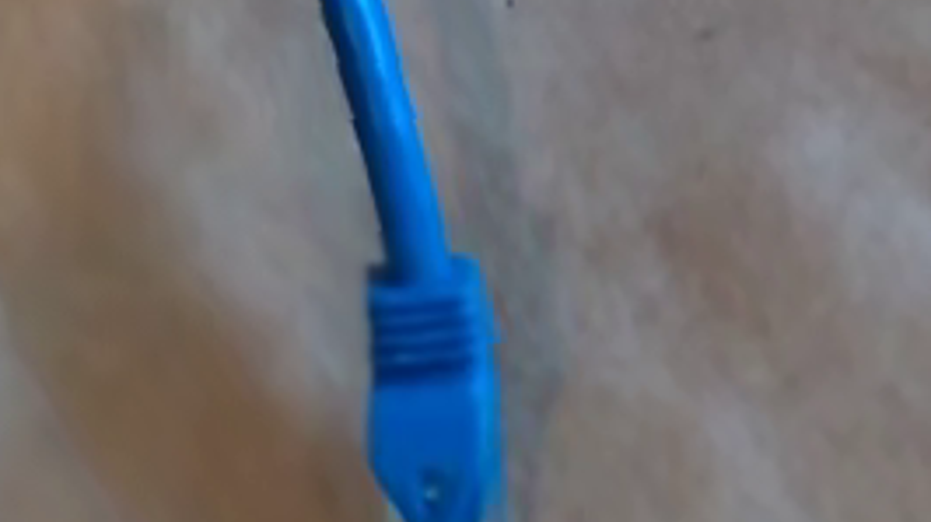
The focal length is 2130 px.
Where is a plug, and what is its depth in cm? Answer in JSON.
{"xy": [435, 387], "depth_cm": 21.1}
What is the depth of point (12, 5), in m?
0.219
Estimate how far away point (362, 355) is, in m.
0.225
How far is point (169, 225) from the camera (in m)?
0.224
